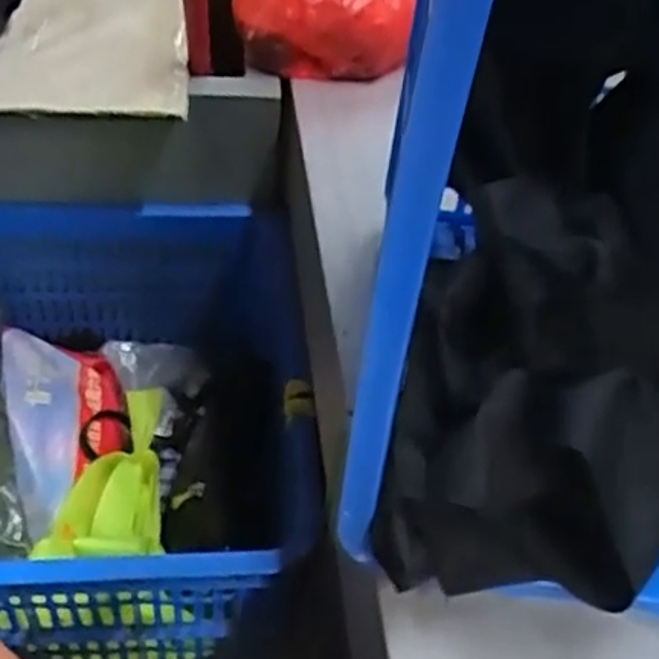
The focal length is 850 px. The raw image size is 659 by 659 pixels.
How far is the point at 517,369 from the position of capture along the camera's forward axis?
44.0 centimetres

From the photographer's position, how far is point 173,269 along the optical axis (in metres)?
0.93

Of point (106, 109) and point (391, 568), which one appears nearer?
point (391, 568)

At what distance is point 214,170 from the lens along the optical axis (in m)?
0.85

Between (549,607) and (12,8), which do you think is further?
(12,8)

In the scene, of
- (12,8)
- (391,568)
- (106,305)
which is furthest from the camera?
(106,305)

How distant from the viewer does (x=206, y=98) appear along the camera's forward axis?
0.79 m

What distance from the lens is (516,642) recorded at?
46.1 centimetres

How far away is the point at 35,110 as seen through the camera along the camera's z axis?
0.73 metres

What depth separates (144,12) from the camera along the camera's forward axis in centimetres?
82.1

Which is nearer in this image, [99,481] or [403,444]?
[403,444]

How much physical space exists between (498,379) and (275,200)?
46.5cm

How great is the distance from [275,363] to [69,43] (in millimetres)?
402

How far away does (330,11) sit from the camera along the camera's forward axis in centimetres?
78.2

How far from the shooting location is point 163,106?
29.34 inches

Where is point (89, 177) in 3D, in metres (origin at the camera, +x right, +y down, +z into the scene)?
(-0.238, -0.151, 0.831)

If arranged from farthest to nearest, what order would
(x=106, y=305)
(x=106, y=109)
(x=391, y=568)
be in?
(x=106, y=305) → (x=106, y=109) → (x=391, y=568)

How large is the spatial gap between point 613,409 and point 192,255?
0.58 metres

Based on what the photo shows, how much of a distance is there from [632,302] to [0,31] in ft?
2.12

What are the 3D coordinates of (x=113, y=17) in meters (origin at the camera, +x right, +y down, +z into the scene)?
(-0.214, -0.309, 0.818)

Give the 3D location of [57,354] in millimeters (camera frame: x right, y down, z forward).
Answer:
(-299, 27, 933)

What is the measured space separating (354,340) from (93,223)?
41.2 cm

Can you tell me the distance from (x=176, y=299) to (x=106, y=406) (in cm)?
14.0
